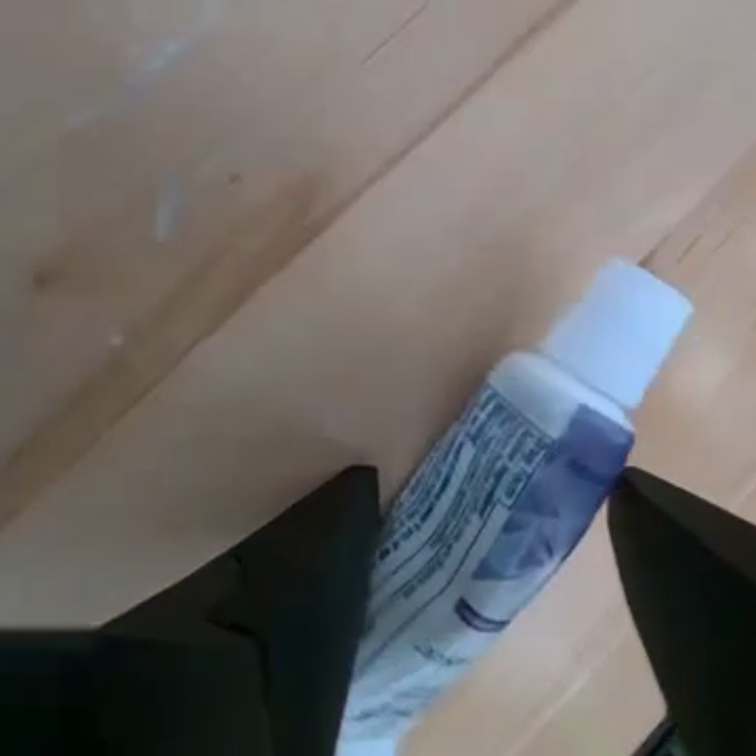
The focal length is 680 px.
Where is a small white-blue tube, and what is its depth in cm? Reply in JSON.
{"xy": [521, 494], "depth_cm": 8.7}
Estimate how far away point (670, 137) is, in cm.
10.2
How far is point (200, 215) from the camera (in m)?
0.074
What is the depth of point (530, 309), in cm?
10.3
